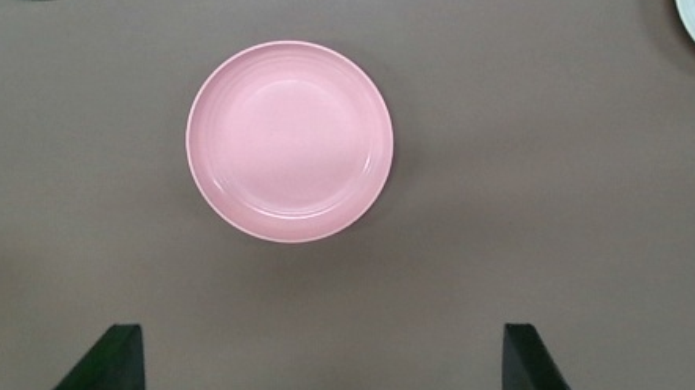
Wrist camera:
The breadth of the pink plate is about 19.8 cm.
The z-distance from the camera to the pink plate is 60.5 cm.
